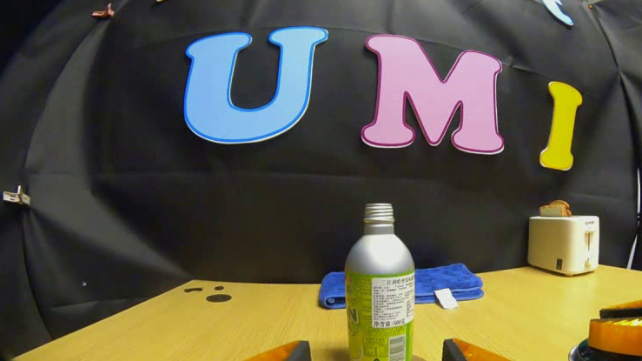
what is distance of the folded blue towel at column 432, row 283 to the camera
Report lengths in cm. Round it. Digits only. 51
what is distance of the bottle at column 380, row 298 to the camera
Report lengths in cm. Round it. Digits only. 21
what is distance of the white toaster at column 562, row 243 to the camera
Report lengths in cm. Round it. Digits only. 49
